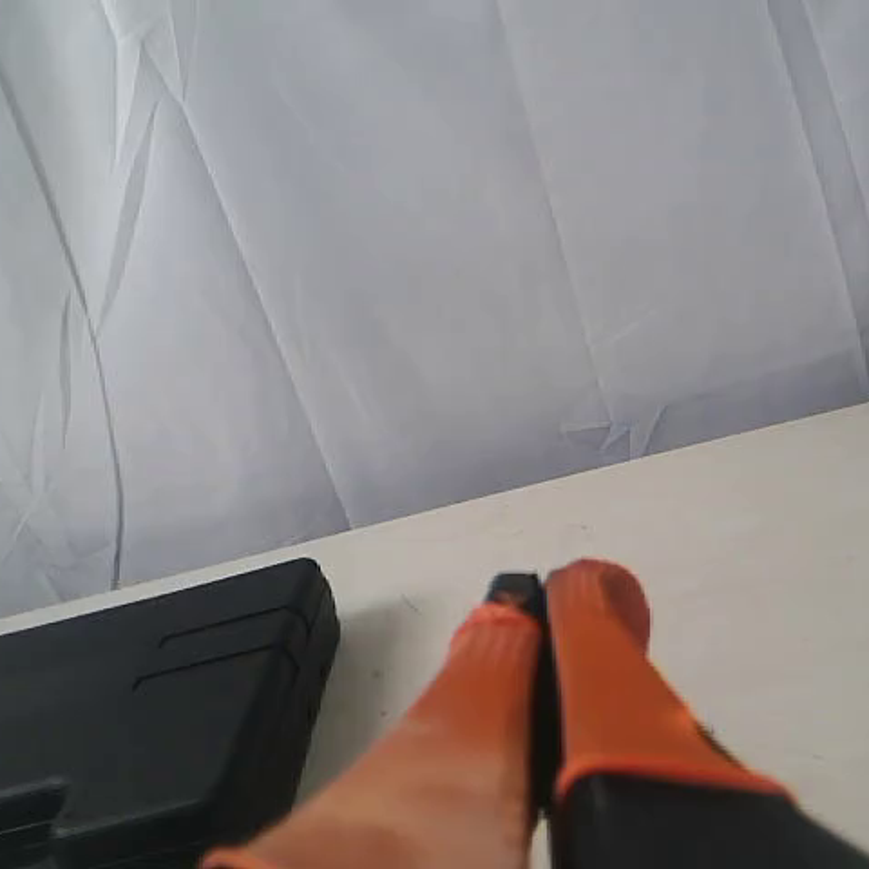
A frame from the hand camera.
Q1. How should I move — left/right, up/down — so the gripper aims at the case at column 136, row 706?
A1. 0.202 m left; 0.228 m down

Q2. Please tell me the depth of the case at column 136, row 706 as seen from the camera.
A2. 0.447 m

